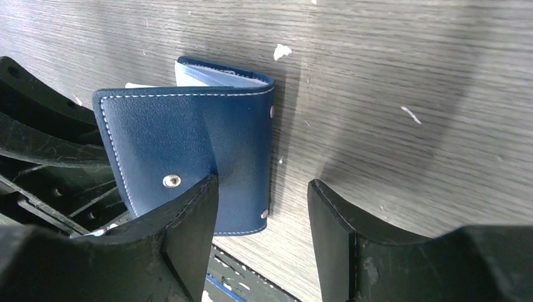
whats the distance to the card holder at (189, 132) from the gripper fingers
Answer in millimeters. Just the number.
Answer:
48
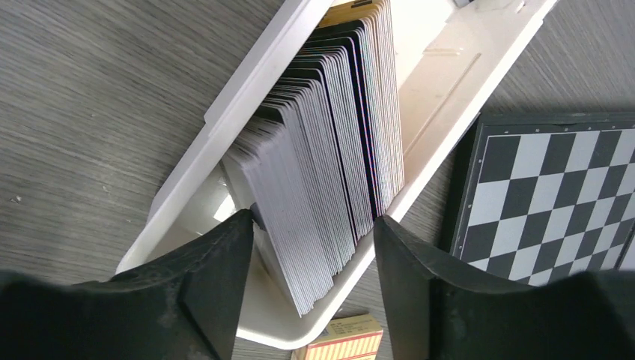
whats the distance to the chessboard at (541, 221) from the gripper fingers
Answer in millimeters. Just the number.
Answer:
251
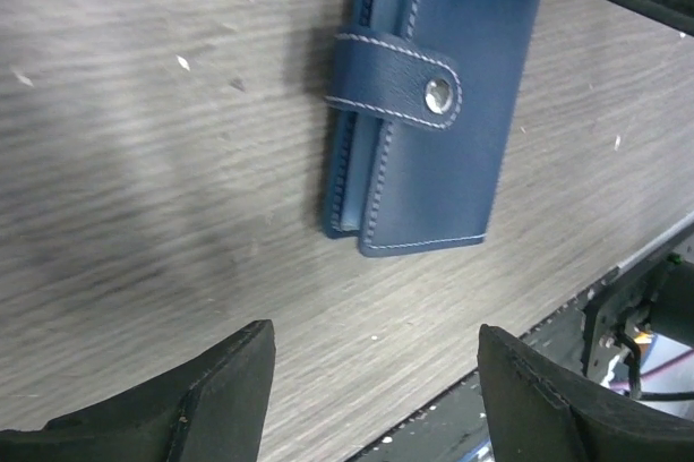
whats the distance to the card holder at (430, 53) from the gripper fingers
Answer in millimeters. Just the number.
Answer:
86
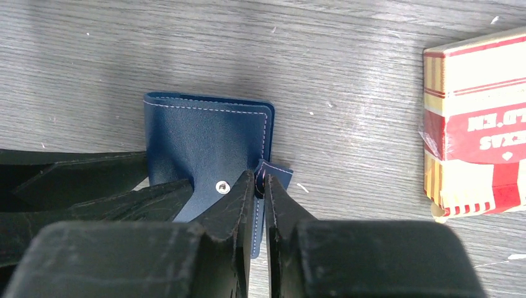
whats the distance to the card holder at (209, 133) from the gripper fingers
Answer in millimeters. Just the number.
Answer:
39
